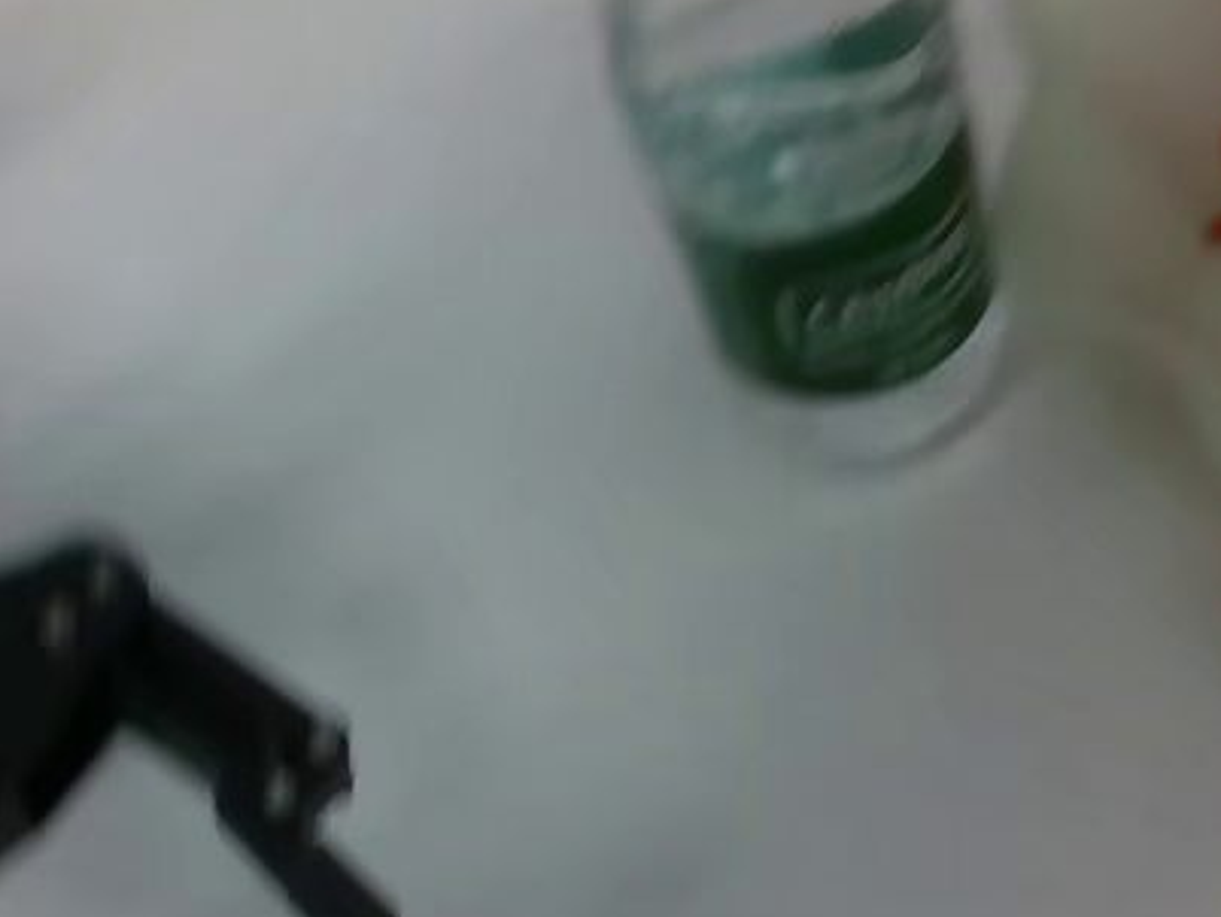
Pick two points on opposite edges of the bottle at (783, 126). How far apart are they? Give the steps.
Real size ~ 5.8 cm
Endpoints: (635, 146), (963, 103)
Apparent size = sqrt((963 - 635)**2 + (146 - 103)**2) = 331 px
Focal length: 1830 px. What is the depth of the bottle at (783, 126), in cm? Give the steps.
Depth = focal length * real size / apparent size = 1830 * 5.8 / 331 = 32.1 cm
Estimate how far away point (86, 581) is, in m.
0.27
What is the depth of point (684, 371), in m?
0.42
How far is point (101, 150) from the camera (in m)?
0.54
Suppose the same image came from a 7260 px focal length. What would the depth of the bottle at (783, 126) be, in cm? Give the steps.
Depth = focal length * real size / apparent size = 7260 * 5.8 / 331 = 127.2 cm
